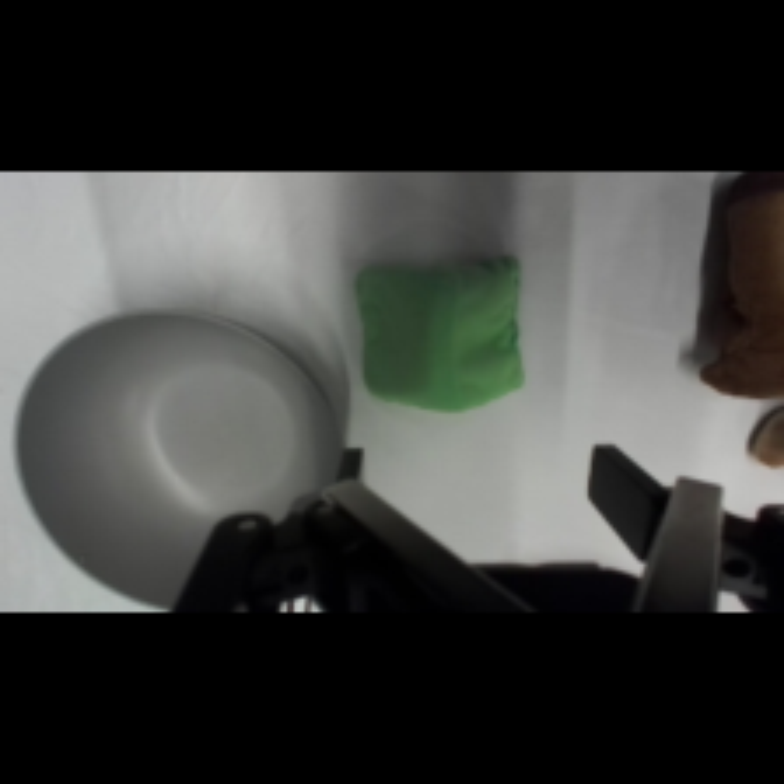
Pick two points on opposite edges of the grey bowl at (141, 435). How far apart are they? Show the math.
True size ≈ 16.0 cm
Edges: (46, 529), (276, 351)
Size in pixels = √((276 - 46)² + (529 - 351)²) = 291 px
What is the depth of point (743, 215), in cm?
22.3
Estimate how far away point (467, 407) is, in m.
0.238
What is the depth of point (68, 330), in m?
0.264
